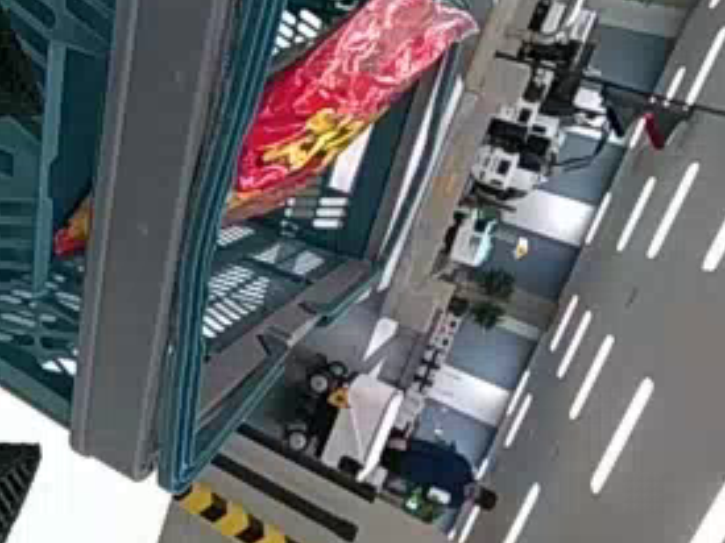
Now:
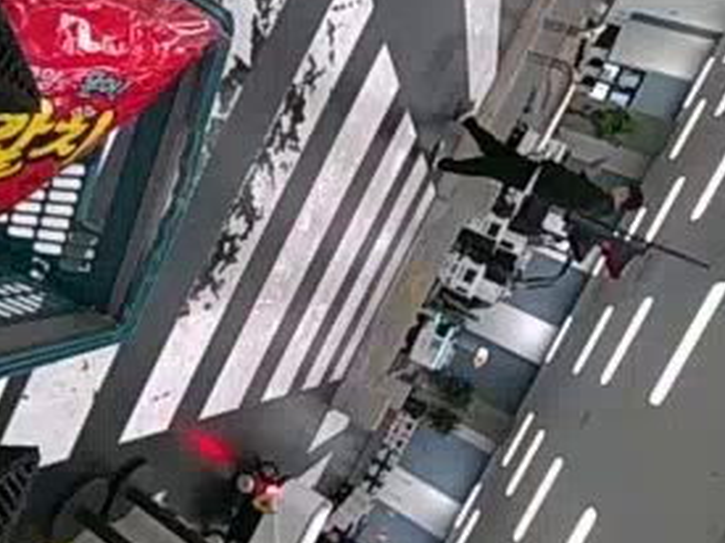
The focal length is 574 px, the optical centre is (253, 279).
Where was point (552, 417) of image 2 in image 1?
[598, 297]
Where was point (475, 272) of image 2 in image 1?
[509, 163]
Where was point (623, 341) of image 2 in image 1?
[669, 211]
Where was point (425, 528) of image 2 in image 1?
[478, 418]
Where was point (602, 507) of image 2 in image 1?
[658, 377]
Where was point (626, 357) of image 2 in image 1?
[673, 227]
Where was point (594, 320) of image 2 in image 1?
[635, 194]
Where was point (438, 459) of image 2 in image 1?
[484, 353]
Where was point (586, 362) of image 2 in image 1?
[630, 238]
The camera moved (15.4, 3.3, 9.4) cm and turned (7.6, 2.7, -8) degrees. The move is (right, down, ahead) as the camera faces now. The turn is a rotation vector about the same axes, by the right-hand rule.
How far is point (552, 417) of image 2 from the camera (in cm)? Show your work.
Match in image 1: (598, 297)
Lens distortion: small
With the camera's turn undone = (598, 297) rotated by (-7.6, -2.7, 8) degrees = (557, 418)
Shift in x = 557 - 552 = 5 px, too small to triangulate
Depth ≈ 943.3 cm
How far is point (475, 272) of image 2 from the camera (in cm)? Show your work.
Match in image 1: (509, 163)
Lens distortion: small
With the camera's turn undone = (509, 163) rotated by (-7.6, -2.7, 8) degrees = (482, 275)
Shift in x = 482 - 475 = 7 px, too small to triangulate
Depth ≈ 851.3 cm
